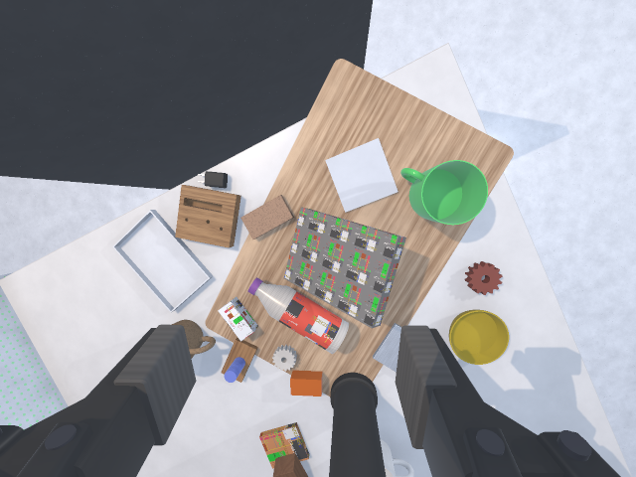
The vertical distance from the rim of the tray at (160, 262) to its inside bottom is 13 mm.
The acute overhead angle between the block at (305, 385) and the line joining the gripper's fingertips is 0°.
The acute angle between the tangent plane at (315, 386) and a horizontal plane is 1°.
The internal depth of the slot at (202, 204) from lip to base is 19 mm.
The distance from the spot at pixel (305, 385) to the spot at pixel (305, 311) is 155 mm.
